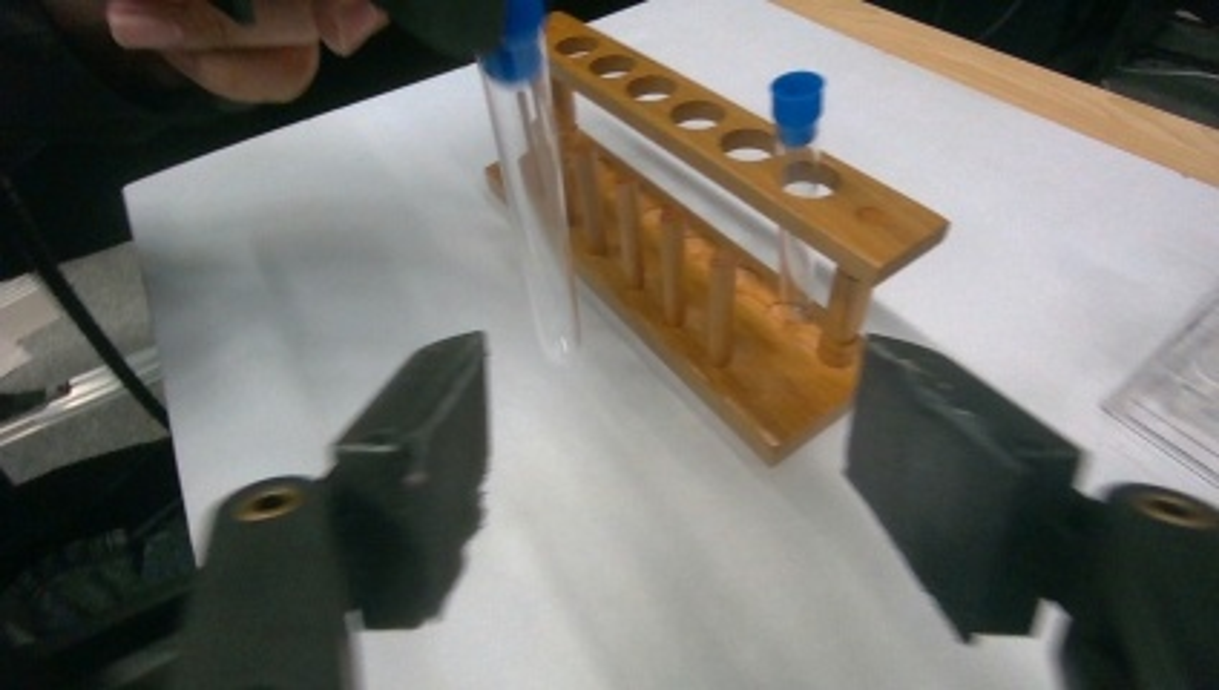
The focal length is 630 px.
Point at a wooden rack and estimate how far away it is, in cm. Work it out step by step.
Position in the image: (763, 360)
Edge pixels: (635, 330), (753, 116)
Size in pixels = √((753 − 635)² + (330 − 116)²) = 244 px
Real size ≈ 10.2 cm
Distance from the camera = focal length × real size / size in pixels = 630 × 10.2 / 244 = 26.3 cm
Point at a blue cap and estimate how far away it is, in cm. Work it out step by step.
Position in the image: (797, 87)
Edge pixels: (797, 73), (797, 145)
Size in pixels = 145 − 73 = 72 px
Real size ≈ 2.1 cm
Distance from the camera = focal length × real size / size in pixels = 630 × 2.1 / 72 = 18.4 cm
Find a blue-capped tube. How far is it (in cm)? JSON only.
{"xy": [513, 67], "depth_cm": 12.8}
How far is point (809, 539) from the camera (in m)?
0.223
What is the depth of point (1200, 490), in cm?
22.2
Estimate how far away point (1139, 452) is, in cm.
23.3
